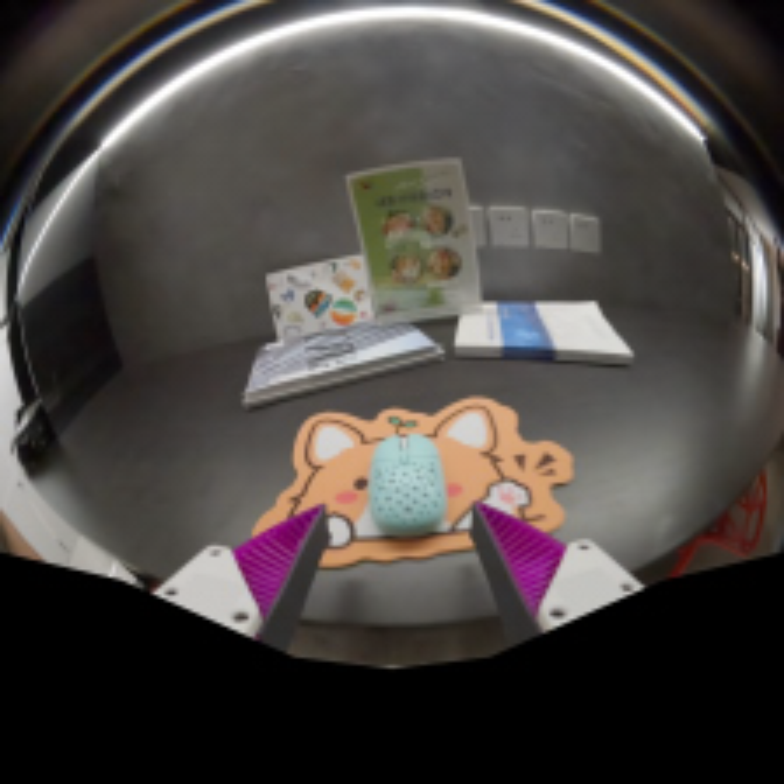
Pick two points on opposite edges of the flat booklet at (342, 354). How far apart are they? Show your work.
Physical size: about 30.6 cm
Edges: (248, 378), (425, 334)
Size in pixels = sqrt((425 - 248)^2 + (378 - 334)^2) = 182 px
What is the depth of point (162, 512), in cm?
23.6
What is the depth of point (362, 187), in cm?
46.5
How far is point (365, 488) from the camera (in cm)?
25.4
